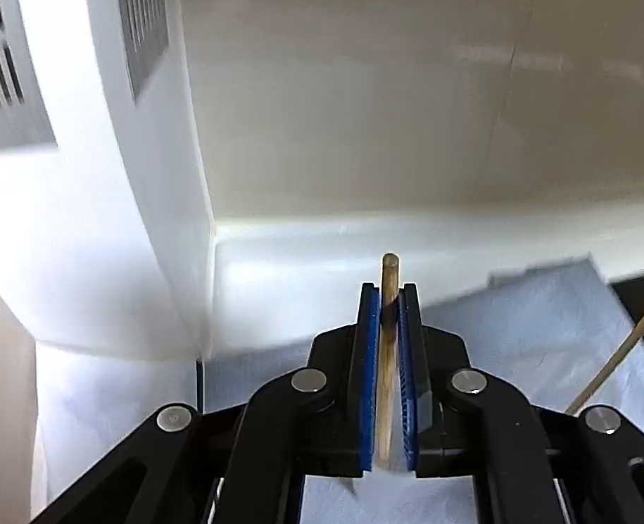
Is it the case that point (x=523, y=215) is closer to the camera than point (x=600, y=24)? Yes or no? no
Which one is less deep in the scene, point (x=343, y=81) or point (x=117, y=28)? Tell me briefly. I'd say point (x=117, y=28).
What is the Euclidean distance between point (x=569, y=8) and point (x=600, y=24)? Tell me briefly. About 0.043 metres.
